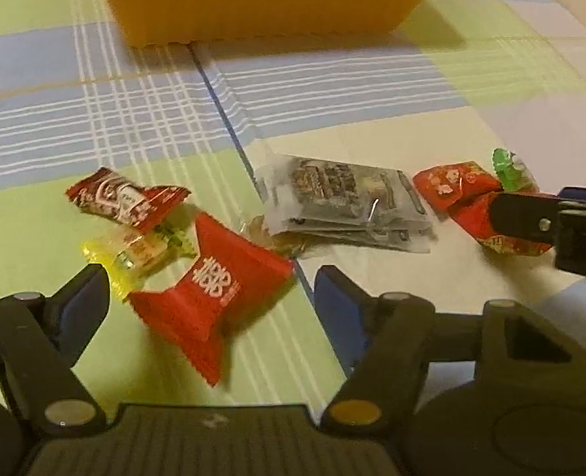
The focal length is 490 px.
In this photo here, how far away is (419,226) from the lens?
236 millimetres

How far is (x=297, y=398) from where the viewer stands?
0.19 m

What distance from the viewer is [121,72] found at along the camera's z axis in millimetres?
280

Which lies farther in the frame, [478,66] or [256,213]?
[478,66]

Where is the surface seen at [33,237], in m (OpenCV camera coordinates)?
(-0.119, 0.003, 0.205)

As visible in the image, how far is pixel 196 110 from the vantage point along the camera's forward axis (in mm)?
275

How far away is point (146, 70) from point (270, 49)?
87 mm

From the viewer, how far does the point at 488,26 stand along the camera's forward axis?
1.320ft

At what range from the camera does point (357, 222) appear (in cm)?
22.2

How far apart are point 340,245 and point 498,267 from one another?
0.295 ft

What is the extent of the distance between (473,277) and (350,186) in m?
0.08

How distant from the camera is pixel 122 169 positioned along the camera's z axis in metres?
0.24

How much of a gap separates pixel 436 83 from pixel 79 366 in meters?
0.29

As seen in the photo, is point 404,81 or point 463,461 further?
point 404,81

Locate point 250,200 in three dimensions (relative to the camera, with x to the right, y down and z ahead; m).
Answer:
(-0.021, -0.019, 0.246)

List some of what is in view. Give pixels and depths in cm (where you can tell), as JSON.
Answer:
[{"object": "grey clear-film sachet", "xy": [348, 203]}, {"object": "orange ribbed plastic tray", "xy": [260, 10], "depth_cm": 28.9}, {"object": "small yellow wrapped sweet", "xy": [132, 252], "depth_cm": 20.2}]

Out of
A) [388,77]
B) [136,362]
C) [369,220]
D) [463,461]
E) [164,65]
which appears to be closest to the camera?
[463,461]

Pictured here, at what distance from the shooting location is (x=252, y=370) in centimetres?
19.6
